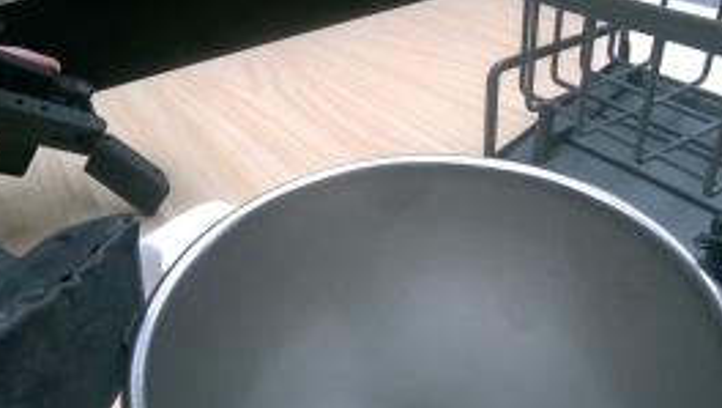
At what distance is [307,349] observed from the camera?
10.9 cm

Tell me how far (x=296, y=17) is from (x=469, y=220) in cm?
98.5

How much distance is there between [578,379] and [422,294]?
31 millimetres

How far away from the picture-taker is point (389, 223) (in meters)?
0.110

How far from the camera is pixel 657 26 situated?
18.5 centimetres

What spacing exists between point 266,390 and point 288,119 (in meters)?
0.279

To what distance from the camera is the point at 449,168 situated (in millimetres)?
103

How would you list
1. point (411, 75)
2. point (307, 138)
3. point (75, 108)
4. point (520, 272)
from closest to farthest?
1. point (520, 272)
2. point (75, 108)
3. point (307, 138)
4. point (411, 75)

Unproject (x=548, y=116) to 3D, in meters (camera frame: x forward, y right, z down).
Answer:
(0.262, 0.083, -0.039)

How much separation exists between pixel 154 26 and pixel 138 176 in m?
0.677

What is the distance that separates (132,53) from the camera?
878 millimetres

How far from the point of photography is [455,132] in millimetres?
339

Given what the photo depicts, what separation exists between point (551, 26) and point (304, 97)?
213mm

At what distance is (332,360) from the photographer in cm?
11.3

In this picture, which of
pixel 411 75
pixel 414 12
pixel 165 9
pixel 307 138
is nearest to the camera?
pixel 307 138

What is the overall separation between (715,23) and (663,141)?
98 mm

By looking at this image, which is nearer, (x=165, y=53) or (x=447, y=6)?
(x=447, y=6)

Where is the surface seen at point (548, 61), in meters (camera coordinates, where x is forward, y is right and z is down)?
(0.409, 0.129, -0.098)

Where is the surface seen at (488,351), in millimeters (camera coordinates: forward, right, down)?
(113, 24, 28)

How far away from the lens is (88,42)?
833 millimetres

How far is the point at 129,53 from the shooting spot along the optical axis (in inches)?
34.50

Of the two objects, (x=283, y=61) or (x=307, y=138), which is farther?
(x=283, y=61)

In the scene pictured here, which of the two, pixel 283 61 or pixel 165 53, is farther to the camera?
pixel 165 53
